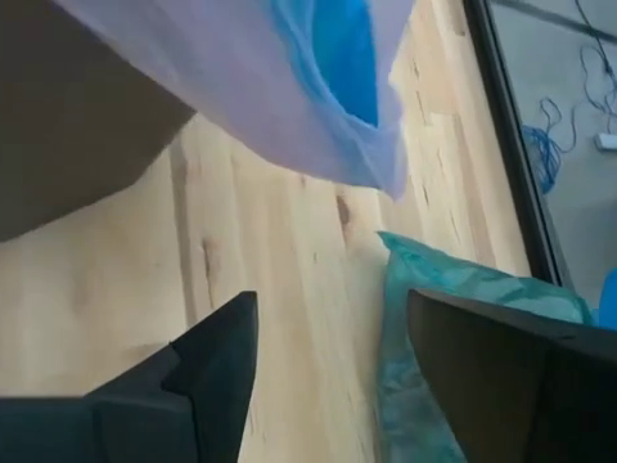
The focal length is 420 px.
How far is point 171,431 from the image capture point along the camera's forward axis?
56mm

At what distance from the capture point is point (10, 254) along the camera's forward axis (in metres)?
0.23

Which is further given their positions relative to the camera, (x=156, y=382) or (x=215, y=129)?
(x=215, y=129)

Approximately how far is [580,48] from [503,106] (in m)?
2.47

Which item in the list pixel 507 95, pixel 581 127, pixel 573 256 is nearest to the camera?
pixel 507 95

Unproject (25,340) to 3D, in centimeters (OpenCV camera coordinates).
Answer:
(-15.6, 6.0, 22.0)

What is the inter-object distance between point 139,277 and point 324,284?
0.443 feet

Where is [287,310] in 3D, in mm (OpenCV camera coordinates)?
(-16, 57, 300)

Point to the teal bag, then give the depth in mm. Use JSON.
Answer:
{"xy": [440, 269], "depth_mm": 307}

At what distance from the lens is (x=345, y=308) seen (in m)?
0.32

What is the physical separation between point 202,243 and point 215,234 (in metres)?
0.01

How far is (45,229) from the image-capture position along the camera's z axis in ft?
0.78

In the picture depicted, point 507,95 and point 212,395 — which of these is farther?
point 507,95

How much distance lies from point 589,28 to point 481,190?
276.5 cm

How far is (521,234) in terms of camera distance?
44.9 cm

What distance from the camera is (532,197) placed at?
0.45 metres

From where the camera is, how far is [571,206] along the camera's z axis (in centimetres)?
196.1

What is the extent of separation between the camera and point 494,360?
0.228 ft
